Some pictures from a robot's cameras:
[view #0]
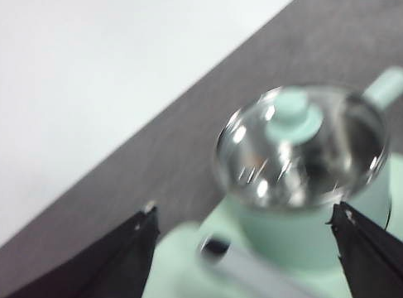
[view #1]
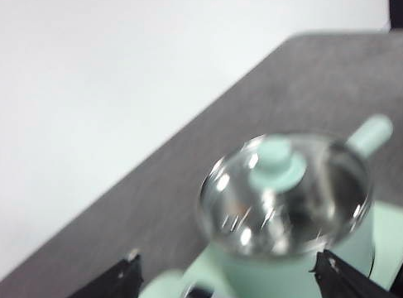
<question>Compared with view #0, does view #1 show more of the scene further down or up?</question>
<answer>up</answer>
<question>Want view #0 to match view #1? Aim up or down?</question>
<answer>up</answer>
